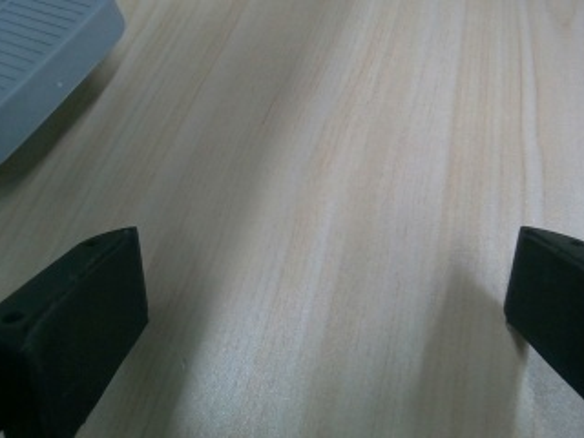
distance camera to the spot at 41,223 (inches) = 4
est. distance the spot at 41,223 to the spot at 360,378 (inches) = 4
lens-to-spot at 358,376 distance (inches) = 4
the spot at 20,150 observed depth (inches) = 5
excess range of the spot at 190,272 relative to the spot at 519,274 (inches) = 1
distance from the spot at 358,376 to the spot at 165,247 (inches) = 2
